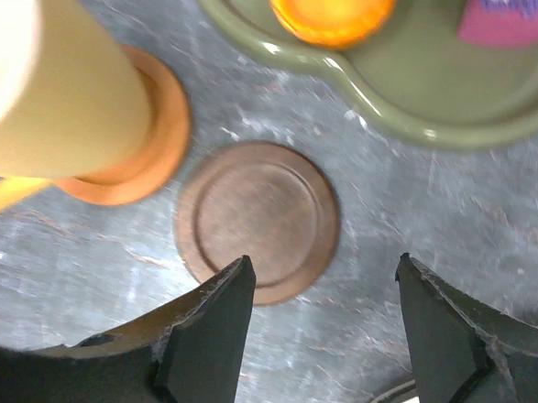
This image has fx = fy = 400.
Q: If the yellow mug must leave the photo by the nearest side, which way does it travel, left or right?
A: Left
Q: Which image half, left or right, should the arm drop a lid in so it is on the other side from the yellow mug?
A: Right
